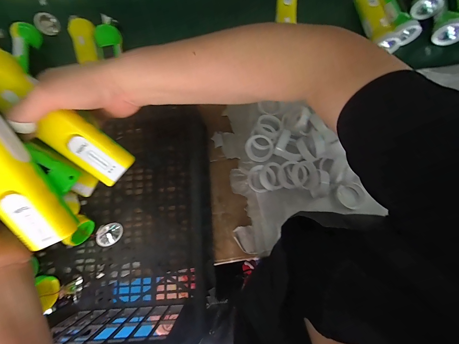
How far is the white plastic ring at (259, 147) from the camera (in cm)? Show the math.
Endpoints: (244, 148), (273, 148)
Physical size: about 6.0 cm
Apparent size = 273 - 244 = 29 px
Focal length: about 220 px
Depth = focal length * physical size / apparent size = 220 * 6.0 / 29 = 45.5 cm
